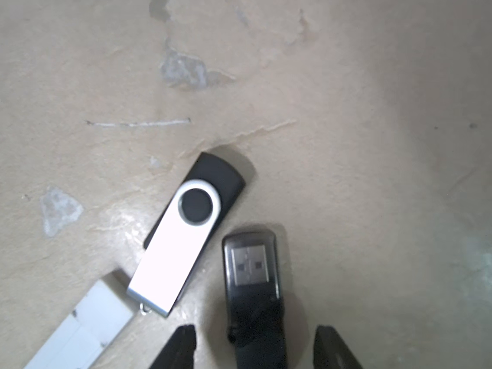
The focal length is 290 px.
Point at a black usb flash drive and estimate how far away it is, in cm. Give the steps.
Position in the image: (249, 249)
Edge pixels: (228, 318), (283, 314)
Apparent span = √((283 − 228)² + (318 − 314)²) = 55 px
Physical span ≈ 1.9 cm
Depth = focal length × physical span / apparent span = 290 × 1.9 / 55 = 10.0 cm
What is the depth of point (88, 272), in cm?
11.3
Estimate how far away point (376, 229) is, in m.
0.11
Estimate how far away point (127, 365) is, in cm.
11.2
